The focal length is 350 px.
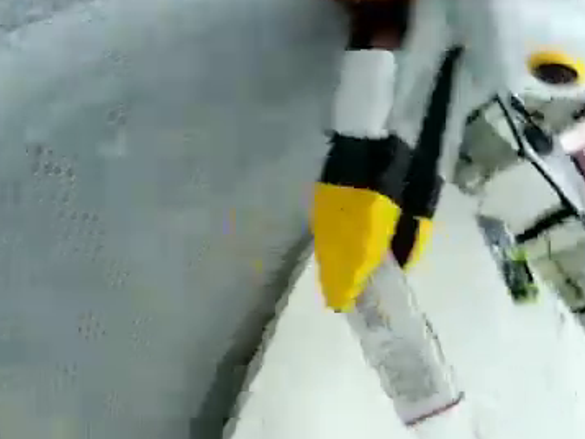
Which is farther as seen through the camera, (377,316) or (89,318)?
(89,318)

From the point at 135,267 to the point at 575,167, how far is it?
808 mm

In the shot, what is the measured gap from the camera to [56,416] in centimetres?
11.9

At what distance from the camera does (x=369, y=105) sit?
0.341ft

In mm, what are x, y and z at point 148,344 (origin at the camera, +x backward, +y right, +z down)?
(-164, -78, 62)

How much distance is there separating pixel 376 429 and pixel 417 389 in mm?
104

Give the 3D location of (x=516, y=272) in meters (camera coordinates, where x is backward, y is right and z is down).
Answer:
(-0.433, 0.330, 0.064)

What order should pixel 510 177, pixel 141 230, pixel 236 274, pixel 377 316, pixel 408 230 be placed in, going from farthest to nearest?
pixel 510 177 > pixel 236 274 > pixel 141 230 > pixel 408 230 > pixel 377 316

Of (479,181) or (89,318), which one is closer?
(89,318)

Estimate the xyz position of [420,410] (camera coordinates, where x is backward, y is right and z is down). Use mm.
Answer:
(-113, 49, 73)

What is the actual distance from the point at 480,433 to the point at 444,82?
0.919ft

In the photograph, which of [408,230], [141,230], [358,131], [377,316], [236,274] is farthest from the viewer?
[236,274]

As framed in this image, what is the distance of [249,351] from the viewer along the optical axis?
0.643ft

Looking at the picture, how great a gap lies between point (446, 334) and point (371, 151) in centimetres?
23.9

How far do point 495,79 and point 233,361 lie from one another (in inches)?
8.09

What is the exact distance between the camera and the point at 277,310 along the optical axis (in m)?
0.221

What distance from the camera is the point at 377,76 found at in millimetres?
102

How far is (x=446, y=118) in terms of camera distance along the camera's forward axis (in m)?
0.147

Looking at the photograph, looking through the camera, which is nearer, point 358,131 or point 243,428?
point 358,131

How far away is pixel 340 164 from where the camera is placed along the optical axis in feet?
0.377

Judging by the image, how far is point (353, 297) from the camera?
11.9 cm

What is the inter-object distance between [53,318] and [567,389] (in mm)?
613

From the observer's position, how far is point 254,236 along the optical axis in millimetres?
243
